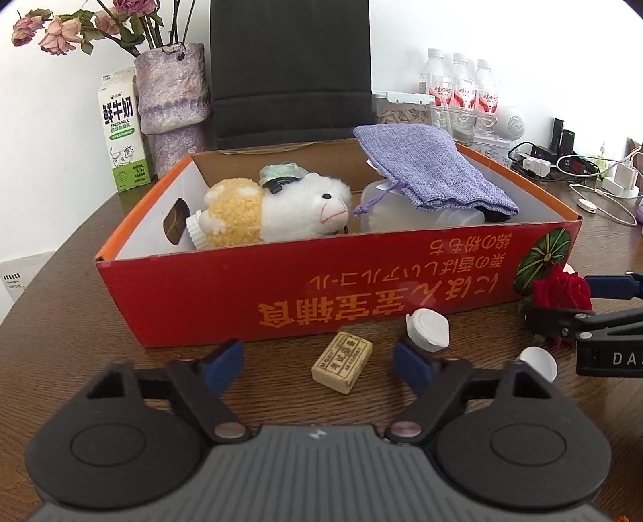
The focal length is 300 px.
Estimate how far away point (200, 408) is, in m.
0.066
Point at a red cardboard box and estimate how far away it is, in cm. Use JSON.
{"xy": [281, 292], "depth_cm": 15.6}
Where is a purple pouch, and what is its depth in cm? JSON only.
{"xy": [434, 169], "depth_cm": 19.9}
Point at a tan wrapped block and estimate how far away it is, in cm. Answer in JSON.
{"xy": [342, 368], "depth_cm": 15.0}
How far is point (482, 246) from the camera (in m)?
0.157
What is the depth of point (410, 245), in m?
0.149
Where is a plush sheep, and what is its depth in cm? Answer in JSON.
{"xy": [281, 209], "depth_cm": 21.6}
